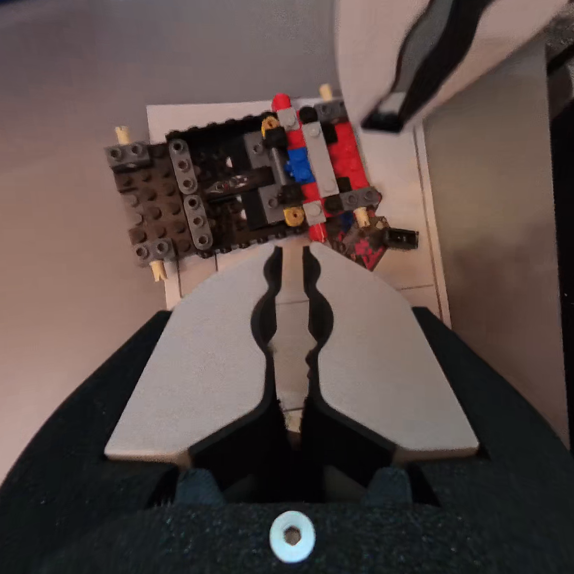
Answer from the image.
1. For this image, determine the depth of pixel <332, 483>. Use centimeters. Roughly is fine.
17 centimeters
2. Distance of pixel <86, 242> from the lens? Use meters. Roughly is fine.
0.17 meters
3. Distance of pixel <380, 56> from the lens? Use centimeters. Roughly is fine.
11 centimeters
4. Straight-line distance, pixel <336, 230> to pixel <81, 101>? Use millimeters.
127 millimeters
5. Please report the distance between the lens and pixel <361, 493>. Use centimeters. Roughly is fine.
17 centimeters
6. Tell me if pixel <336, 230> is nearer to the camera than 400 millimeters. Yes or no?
yes
